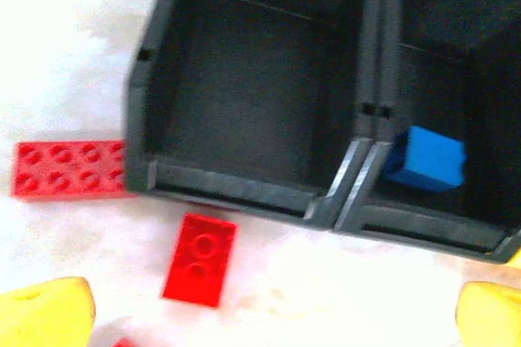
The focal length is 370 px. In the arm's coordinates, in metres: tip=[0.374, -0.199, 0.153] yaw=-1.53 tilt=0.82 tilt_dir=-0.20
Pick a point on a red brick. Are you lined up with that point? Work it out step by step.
Red brick: at (199, 260)
Where the gripper would land if lowered vertically: (222, 293)
Error right in the image ≈ -0.013 m
Error up in the image ≈ 0.018 m
Image right, in the arm's axes = (cos(yaw), sin(yaw)) = (cos(-1.53), sin(-1.53)) = (0.041, -0.999)
Image up, in the arm's axes = (-sin(yaw), cos(yaw)) = (0.999, 0.041)
Move = error right × image right + error up × image up = -0.013 × (0.041, -0.999) + 0.018 × (0.999, 0.041) = (0.017, 0.014) m
New position = tip + move = (0.374, -0.199) + (0.017, 0.014) = (0.391, -0.185) m
Length of the move = √(0.017² + 0.014²) = 0.022 m
Lined up (within 0.02 m)? 0.022 ≥ 0.02, so no
